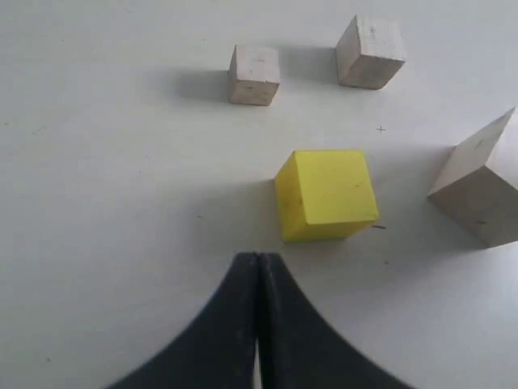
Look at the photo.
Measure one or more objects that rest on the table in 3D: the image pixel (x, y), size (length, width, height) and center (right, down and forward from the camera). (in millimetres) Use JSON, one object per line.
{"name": "yellow cube", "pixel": [328, 194], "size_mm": [61, 60, 62], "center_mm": [50, 5, 330]}
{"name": "wooden block", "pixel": [254, 72], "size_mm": [43, 40, 39], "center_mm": [-8, -109, 370]}
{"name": "wooden block", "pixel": [370, 52], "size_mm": [52, 49, 53], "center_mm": [109, -139, 402]}

